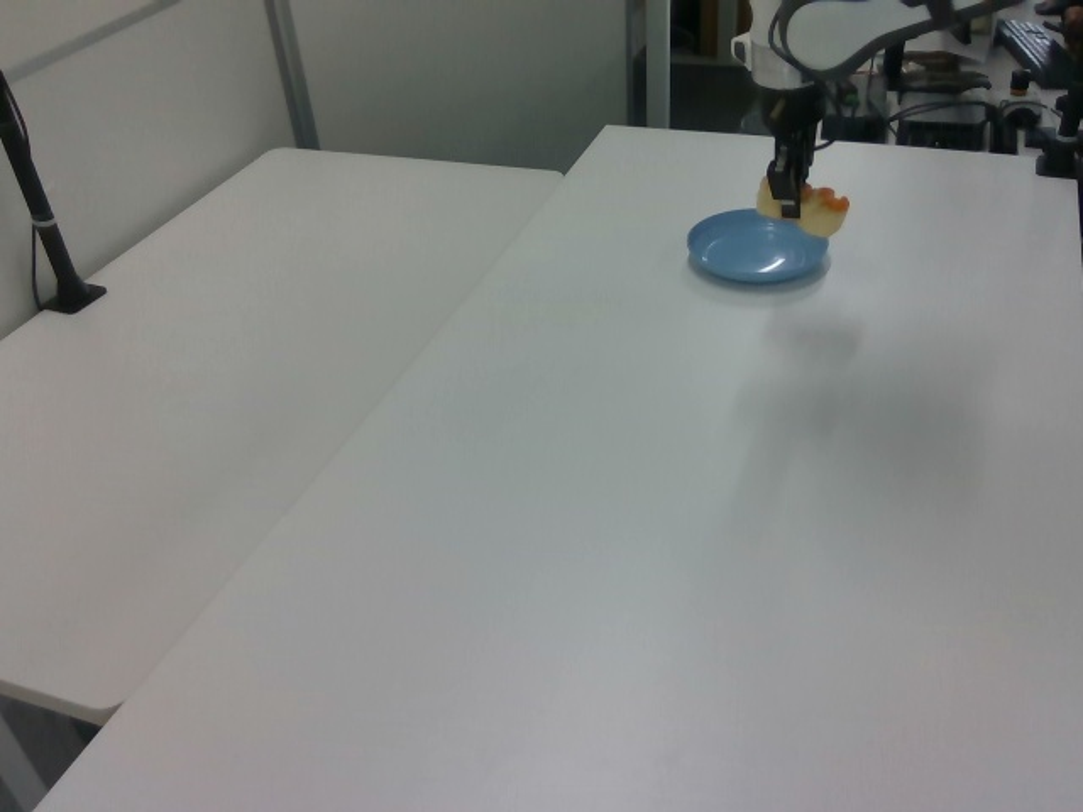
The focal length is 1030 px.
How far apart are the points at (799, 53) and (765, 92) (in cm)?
16.9
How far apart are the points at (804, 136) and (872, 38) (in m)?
0.260
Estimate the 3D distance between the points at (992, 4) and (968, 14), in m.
0.021
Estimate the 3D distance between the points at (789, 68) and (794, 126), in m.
0.072
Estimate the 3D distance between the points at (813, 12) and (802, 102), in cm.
18.7
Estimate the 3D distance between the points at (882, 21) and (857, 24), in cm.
2.3
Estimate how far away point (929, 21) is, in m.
0.930
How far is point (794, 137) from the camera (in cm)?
118.5
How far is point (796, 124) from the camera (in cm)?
116.8
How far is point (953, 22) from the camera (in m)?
0.923
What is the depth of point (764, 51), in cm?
112.0
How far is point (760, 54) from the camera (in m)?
1.126
